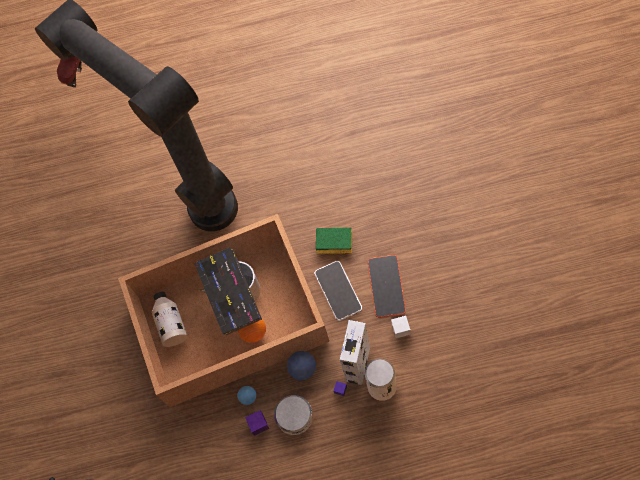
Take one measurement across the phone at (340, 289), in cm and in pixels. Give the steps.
Physical span ≈ 6.4 cm
Edges: (326, 296), (350, 285)
Apparent span = sqrt((350 - 326)^2 + (296 - 285)^2) = 26 px
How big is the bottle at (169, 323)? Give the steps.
Physical span ≈ 13.4 cm
Edges: (158, 292), (176, 344)
Apparent span = sqrt((176 - 158)^2 + (344 - 292)^2) = 55 px
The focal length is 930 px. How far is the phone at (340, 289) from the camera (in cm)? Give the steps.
Depth = focal length * physical span / apparent span = 930 * 6.4 / 26 = 228.9 cm
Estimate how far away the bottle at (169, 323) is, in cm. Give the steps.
Depth = focal length * physical span / apparent span = 930 * 13.4 / 55 = 226.6 cm
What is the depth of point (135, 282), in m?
2.180
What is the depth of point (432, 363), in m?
2.120
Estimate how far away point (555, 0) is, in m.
2.477
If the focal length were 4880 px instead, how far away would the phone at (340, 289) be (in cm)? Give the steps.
Depth = focal length * physical span / apparent span = 4880 * 6.4 / 26 = 1201.2 cm
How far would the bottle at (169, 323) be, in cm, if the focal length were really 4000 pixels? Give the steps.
Depth = focal length * physical span / apparent span = 4000 * 13.4 / 55 = 974.5 cm
